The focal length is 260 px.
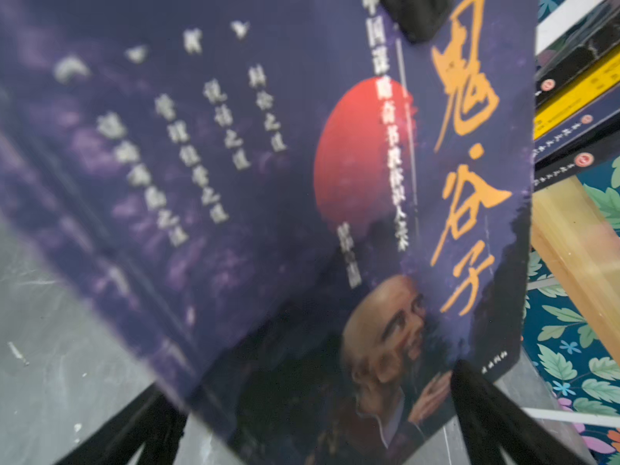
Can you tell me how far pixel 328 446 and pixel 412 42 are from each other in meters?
0.121

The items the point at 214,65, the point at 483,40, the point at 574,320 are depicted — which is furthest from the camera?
the point at 574,320

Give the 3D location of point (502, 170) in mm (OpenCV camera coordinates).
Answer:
(75, -23, 99)

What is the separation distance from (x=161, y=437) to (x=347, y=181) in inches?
3.35

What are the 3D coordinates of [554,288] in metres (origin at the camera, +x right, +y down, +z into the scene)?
(0.435, 0.093, 0.454)

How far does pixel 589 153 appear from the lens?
15.7 centimetres

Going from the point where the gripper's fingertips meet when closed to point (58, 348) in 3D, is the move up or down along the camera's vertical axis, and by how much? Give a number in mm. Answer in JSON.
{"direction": "down", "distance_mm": 31}

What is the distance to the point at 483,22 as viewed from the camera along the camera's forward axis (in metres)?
0.074

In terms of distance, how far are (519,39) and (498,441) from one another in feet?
0.371

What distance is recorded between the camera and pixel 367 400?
0.322 feet

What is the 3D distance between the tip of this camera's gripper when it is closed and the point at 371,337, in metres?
0.025

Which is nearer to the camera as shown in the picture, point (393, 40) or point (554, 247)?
point (393, 40)

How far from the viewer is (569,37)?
5.68 inches

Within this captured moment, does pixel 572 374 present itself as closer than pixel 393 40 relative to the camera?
No

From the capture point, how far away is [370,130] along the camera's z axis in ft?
0.214

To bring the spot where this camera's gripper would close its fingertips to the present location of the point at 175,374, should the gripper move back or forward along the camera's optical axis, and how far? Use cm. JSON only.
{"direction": "back", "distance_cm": 3.9}

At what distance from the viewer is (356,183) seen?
0.068m

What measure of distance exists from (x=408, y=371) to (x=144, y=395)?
9.2cm

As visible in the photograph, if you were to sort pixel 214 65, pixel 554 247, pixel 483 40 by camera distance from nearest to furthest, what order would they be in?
pixel 214 65
pixel 483 40
pixel 554 247

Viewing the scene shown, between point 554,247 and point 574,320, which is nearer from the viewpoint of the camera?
point 554,247

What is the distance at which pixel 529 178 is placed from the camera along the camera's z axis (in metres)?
0.108

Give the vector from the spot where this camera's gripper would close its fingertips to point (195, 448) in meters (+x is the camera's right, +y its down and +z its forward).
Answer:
(-0.093, 0.113, 0.121)

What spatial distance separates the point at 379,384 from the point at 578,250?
0.773 feet

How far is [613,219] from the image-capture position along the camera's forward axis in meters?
0.367

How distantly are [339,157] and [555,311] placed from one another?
24.27 inches

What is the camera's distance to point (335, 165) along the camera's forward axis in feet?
0.208

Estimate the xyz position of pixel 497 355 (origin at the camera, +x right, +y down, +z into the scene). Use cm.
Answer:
(10.2, 6.3, 14.1)
